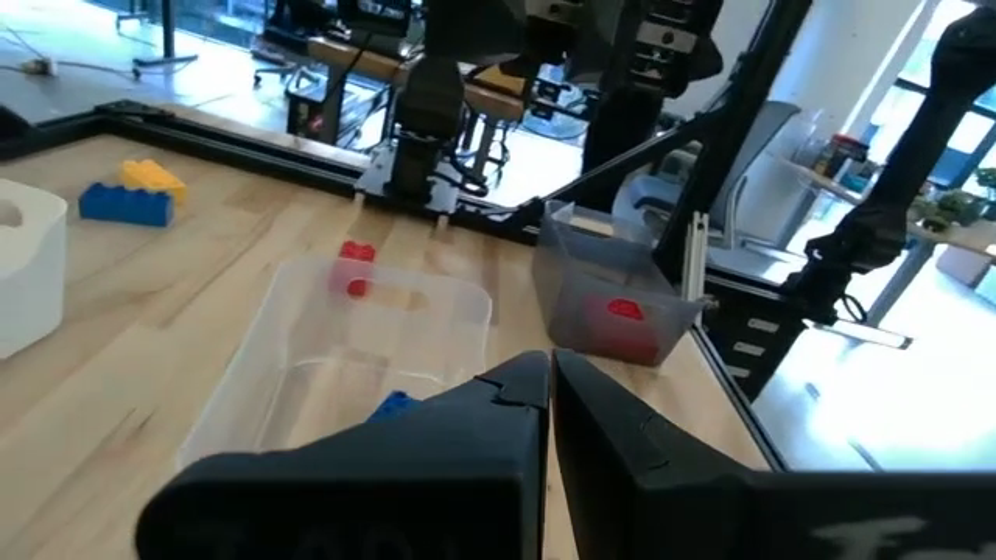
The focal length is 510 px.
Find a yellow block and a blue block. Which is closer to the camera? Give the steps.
Yellow block: at (143, 173), depth ≈ 49.9 cm
Blue block: at (122, 204), depth ≈ 44.7 cm
Depths: 44.7 < 49.9
Closer: blue block
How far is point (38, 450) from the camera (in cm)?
25.4
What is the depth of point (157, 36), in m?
3.924
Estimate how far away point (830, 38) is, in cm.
353.0
